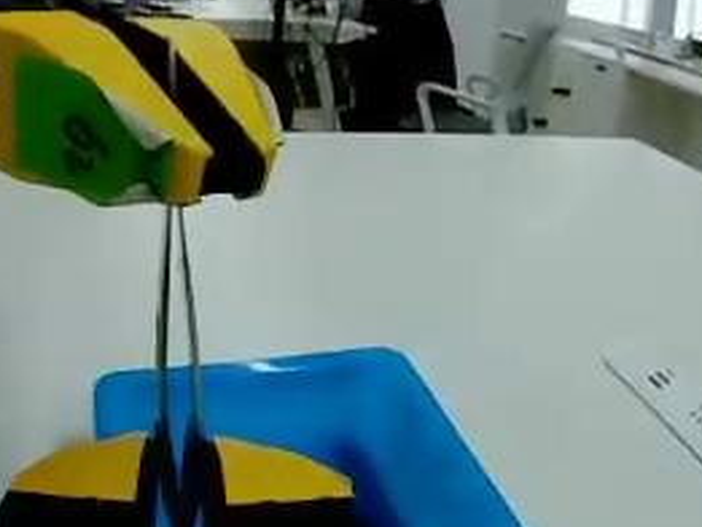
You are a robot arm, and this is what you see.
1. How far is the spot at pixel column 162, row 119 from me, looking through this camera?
74 millimetres
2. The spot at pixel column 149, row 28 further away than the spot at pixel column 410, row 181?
no
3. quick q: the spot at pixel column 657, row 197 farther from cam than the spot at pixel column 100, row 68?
yes
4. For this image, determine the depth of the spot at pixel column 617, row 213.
579 millimetres
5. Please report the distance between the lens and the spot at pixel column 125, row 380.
189 millimetres
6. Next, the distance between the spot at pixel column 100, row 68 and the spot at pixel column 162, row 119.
14 millimetres
